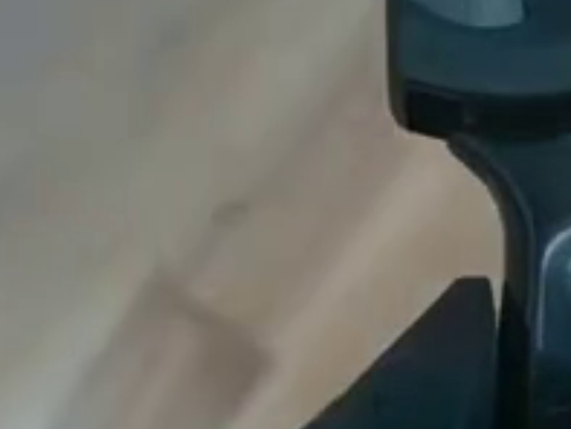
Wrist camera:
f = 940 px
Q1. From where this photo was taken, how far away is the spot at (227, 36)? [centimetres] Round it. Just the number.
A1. 29

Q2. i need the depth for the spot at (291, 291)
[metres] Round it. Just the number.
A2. 0.26

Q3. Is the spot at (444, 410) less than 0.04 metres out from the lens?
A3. nope

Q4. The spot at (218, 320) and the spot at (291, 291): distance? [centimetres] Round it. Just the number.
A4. 2

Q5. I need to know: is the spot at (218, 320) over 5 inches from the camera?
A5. yep

